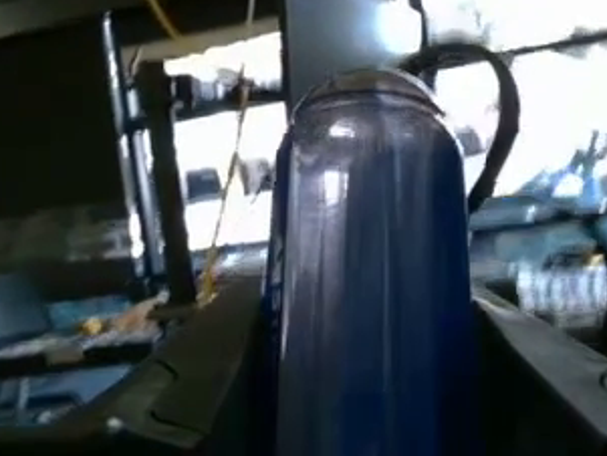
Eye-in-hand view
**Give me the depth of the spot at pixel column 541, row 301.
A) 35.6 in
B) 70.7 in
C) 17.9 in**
A

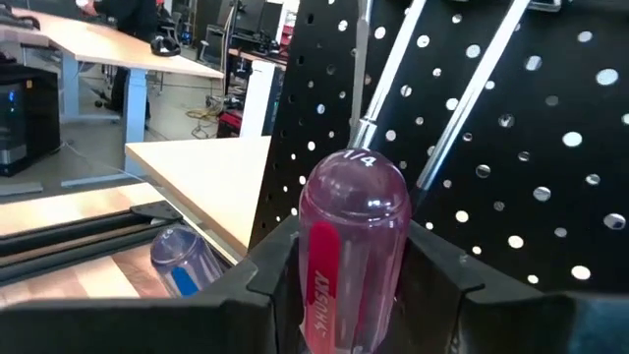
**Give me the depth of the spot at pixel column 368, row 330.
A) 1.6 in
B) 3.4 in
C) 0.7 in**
B

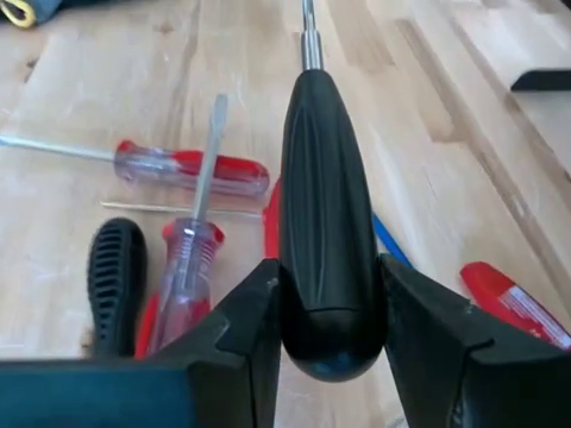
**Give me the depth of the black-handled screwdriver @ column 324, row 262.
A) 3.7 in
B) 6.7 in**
A

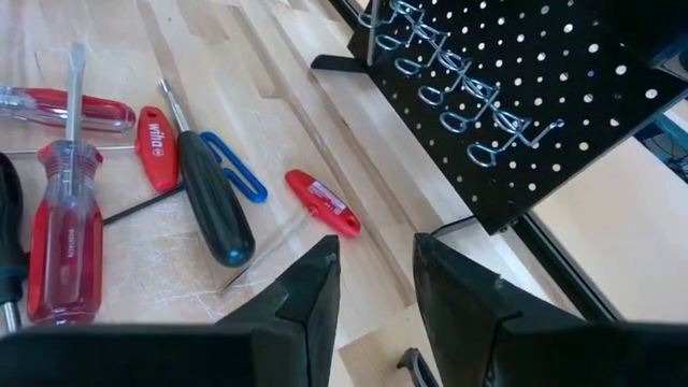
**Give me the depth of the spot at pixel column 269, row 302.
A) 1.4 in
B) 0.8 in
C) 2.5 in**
C

